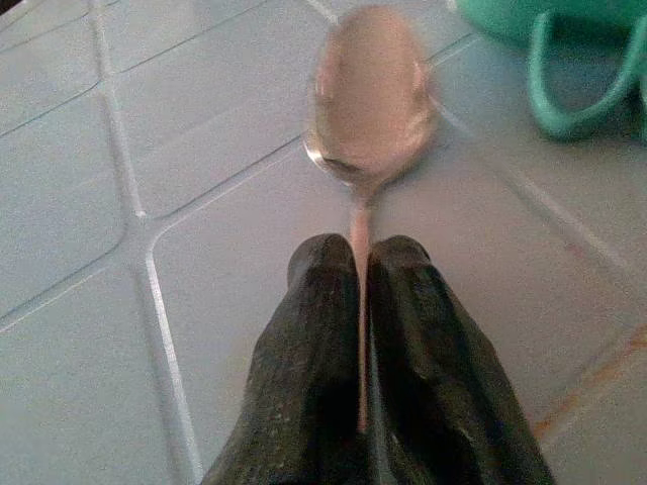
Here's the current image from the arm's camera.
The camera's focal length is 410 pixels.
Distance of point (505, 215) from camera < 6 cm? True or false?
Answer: False
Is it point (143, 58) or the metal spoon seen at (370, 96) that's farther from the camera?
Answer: point (143, 58)
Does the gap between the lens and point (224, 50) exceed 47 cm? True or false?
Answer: False
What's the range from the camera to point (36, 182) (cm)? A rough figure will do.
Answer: 16
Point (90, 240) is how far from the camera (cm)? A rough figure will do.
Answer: 13
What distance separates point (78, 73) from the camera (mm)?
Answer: 202
